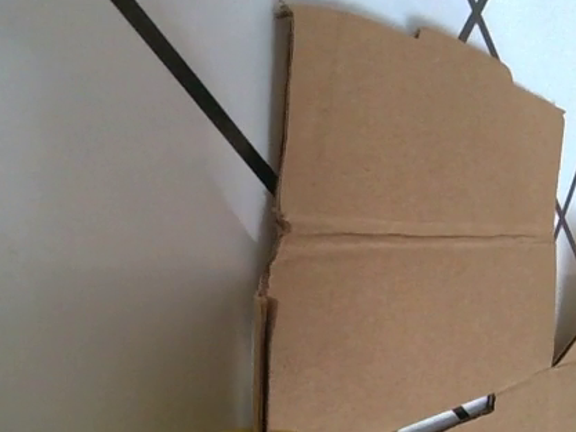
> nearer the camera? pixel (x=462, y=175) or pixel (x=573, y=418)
pixel (x=462, y=175)
